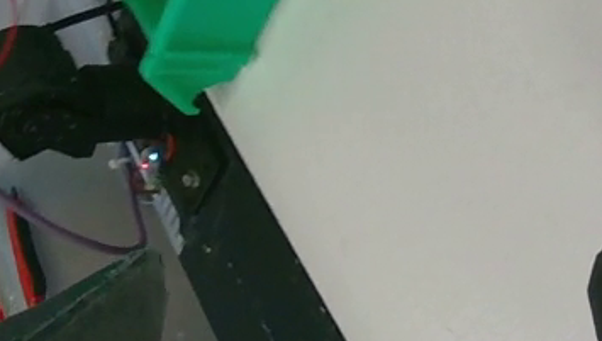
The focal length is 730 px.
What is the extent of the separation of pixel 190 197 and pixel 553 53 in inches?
13.57

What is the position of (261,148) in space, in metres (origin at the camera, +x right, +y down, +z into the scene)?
(-0.026, -0.016, 0.527)

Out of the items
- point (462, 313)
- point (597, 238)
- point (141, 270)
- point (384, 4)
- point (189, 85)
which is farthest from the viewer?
point (189, 85)

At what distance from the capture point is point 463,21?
37.7 centimetres

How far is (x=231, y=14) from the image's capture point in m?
0.48

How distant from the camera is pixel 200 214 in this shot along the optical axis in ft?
1.96

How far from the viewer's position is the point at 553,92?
337mm

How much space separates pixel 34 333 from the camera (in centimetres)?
10.2

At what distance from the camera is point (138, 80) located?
0.60m

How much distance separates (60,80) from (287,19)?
17.4 cm

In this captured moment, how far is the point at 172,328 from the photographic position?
25.81 inches

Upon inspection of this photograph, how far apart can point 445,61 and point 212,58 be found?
176 mm

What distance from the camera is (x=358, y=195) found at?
0.45 m

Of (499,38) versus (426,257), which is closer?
(499,38)

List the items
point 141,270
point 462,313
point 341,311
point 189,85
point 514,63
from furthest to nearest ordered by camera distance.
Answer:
1. point 189,85
2. point 341,311
3. point 462,313
4. point 514,63
5. point 141,270

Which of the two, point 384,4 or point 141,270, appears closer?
point 141,270

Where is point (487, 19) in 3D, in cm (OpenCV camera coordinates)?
(9.5, -7.7, 36.5)

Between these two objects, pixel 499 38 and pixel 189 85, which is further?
pixel 189 85

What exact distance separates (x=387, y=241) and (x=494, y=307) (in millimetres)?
82

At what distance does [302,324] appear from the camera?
50.5cm

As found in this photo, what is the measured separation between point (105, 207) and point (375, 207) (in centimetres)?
38.2

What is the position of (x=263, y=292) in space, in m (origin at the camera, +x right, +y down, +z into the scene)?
(-0.026, 0.089, 0.539)

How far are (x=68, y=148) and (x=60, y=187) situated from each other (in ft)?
0.88
